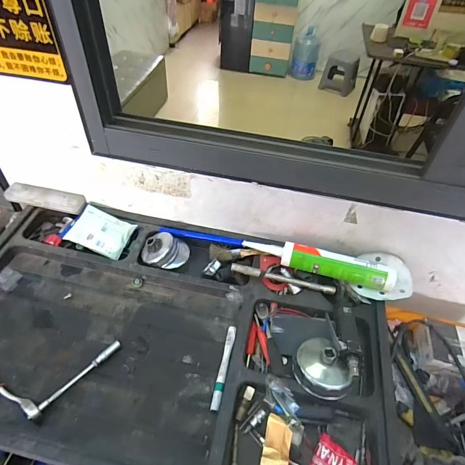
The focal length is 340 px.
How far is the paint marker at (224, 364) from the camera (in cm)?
56.7
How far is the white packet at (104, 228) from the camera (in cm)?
72.7
